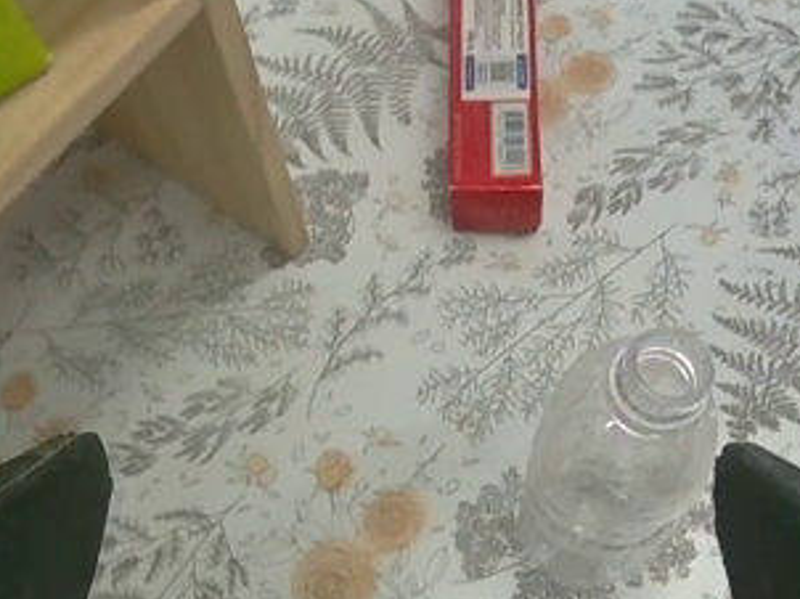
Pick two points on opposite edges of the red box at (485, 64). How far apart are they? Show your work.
Real size ~ 4.5 cm
Opposite edges: (451, 64), (536, 64)
Size in the image = 536 - 451 = 85 px
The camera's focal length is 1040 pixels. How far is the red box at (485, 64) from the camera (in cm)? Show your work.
Distance from the camera = focal length * real size / size in the image = 1040 * 4.5 / 85 = 55.1 cm
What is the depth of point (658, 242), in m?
0.555
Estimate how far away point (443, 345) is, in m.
0.538
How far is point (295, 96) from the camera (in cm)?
60.6
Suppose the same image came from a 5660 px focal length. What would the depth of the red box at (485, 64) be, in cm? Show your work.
Distance from the camera = focal length * real size / size in the image = 5660 * 4.5 / 85 = 299.6 cm
